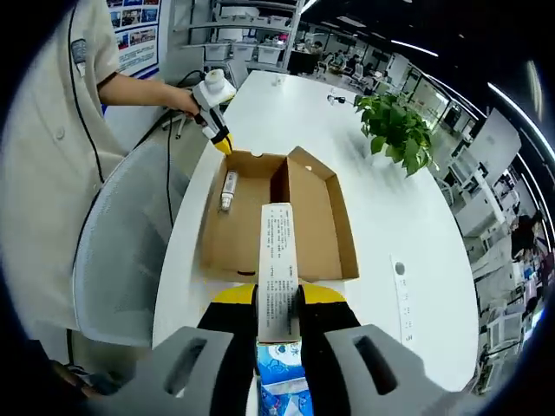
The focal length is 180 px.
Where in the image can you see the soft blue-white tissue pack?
[284,374]

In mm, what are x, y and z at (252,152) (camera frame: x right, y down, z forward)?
(-83, -170, 571)

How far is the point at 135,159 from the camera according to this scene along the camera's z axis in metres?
0.293

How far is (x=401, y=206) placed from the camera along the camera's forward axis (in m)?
0.562

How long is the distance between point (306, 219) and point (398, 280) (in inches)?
12.69

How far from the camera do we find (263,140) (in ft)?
2.035

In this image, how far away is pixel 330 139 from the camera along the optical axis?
72.1cm

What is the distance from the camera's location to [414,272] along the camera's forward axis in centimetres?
40.7

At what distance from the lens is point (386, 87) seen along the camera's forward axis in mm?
4131

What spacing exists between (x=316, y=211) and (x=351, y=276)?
6.61 inches

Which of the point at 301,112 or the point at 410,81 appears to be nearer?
the point at 301,112

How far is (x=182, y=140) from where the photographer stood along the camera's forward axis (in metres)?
1.672

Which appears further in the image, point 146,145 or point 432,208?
point 432,208

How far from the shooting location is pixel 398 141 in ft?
1.651

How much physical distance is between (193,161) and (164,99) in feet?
4.526

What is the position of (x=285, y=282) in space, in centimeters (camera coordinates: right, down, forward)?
(0.5, 5.1, 11.1)

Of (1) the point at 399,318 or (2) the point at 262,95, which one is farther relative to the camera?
(2) the point at 262,95

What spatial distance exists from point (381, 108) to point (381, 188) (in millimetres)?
288
